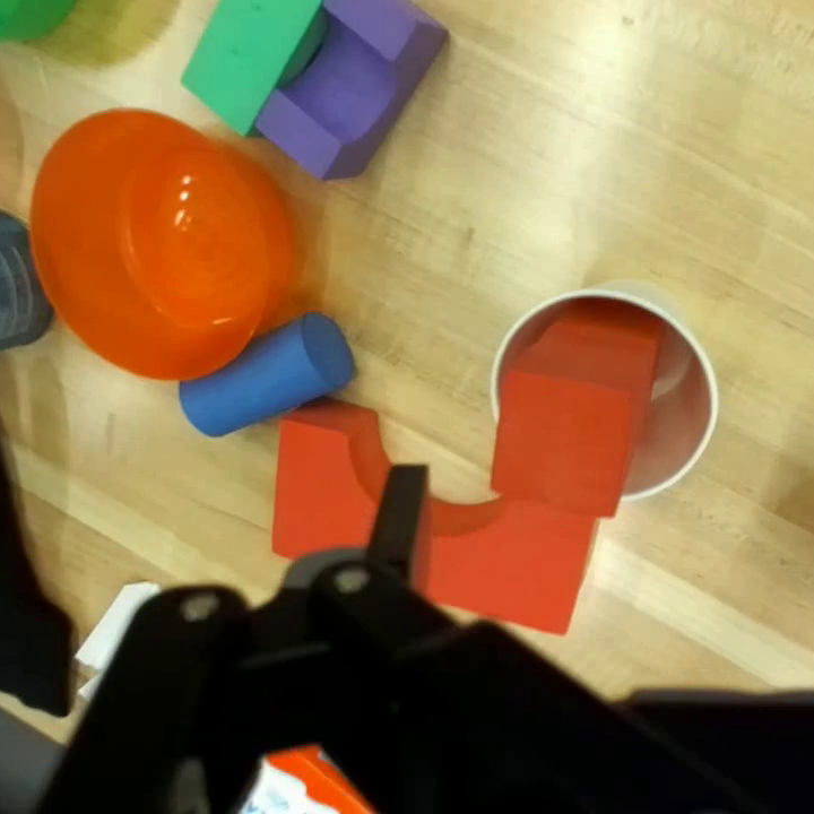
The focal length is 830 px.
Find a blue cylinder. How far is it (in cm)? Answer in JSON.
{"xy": [262, 379], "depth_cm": 37.7}
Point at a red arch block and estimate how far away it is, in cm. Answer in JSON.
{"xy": [505, 565], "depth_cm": 38.0}
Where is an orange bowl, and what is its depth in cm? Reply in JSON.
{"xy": [161, 243], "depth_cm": 41.1}
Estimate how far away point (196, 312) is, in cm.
41.7
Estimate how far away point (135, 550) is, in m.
0.479
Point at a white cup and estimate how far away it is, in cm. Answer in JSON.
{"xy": [686, 452], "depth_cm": 29.5}
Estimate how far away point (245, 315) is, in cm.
40.1
